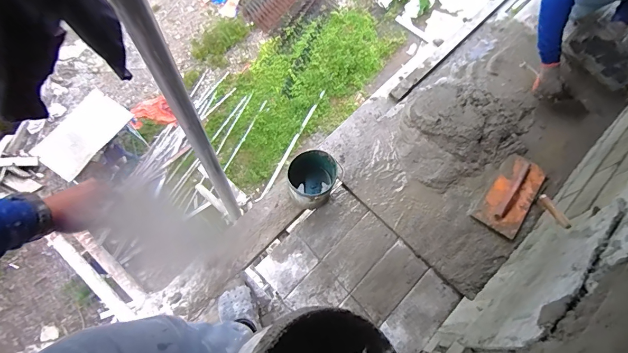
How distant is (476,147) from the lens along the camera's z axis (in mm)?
1470

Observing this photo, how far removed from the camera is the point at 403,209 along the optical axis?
142.3 cm

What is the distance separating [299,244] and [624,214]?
1.21 metres

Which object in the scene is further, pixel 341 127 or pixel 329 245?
pixel 341 127

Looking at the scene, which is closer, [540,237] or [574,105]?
[574,105]

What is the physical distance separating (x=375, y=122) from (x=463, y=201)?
482mm

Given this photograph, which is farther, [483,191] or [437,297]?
[483,191]

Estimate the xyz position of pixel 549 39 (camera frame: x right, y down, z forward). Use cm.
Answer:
(91.9, -53.3, 143.7)

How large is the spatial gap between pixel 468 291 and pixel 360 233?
1.394ft

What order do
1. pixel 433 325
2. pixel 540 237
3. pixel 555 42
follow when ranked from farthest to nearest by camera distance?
pixel 540 237, pixel 555 42, pixel 433 325

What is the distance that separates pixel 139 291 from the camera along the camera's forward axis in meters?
1.38

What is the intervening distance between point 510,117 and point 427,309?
2.869 feet

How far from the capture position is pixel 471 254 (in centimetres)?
135.3

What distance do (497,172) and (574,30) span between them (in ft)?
2.91

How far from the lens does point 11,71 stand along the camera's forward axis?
35.1 cm

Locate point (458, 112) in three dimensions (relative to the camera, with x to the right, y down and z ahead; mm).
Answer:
(584, -257, 1487)

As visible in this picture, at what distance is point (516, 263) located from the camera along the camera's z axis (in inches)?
81.07

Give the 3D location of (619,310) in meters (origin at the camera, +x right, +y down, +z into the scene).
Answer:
(0.780, 0.342, 0.940)

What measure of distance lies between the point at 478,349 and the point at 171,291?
1.30m

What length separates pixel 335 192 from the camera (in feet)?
4.79

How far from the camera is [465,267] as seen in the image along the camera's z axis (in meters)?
1.34

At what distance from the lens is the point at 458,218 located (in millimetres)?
1408

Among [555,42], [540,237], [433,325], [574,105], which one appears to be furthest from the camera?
[540,237]
